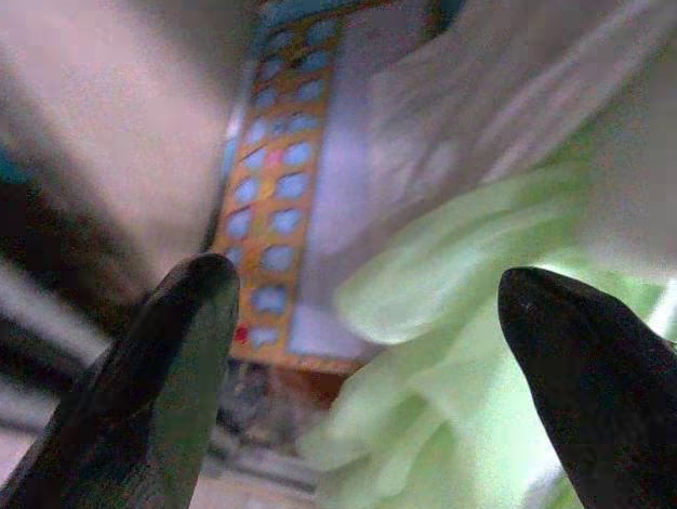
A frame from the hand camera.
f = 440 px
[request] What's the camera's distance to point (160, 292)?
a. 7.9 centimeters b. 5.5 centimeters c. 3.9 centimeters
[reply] a.
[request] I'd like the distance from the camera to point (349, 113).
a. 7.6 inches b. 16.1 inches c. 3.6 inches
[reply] b.
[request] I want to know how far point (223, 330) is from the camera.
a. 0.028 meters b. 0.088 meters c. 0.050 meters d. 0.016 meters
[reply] b.
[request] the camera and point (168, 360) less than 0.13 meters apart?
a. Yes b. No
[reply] a.
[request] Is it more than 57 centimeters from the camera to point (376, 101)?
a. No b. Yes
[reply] a.
